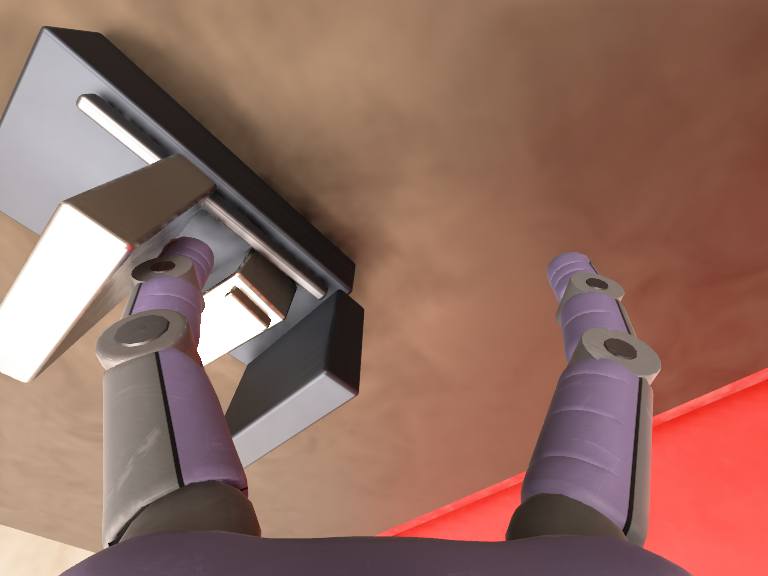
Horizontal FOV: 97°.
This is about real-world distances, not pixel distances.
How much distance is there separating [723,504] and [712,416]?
0.122 m

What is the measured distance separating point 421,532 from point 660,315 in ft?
2.389

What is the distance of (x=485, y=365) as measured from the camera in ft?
0.759

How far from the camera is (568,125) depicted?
5.97 inches

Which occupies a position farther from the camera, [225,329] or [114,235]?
[225,329]

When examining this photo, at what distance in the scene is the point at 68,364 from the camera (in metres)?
0.228

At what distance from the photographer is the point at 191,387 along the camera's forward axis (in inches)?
2.78

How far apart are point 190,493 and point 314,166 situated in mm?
139

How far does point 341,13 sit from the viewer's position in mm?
130

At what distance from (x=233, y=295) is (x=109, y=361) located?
0.054 metres

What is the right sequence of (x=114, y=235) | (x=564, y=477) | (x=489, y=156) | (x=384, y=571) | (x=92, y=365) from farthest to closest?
1. (x=92, y=365)
2. (x=489, y=156)
3. (x=114, y=235)
4. (x=564, y=477)
5. (x=384, y=571)

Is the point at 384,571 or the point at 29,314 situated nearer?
the point at 384,571

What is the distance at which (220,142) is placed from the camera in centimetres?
15.2

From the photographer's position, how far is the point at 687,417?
541 millimetres

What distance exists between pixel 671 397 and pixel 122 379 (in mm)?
326

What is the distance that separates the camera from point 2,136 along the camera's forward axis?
12.6 centimetres

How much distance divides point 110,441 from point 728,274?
11.03 inches

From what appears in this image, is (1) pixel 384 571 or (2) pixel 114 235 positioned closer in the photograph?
(1) pixel 384 571

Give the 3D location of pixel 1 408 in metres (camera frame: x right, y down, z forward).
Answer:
(-0.280, 0.088, 0.251)

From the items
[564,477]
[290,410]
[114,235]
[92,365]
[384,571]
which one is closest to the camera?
[384,571]

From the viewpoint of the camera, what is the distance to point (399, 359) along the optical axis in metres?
0.228

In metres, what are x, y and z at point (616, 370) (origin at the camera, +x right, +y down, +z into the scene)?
(0.053, 0.019, 0.078)

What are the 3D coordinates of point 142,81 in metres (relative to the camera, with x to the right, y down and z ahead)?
(-0.094, -0.080, 0.133)
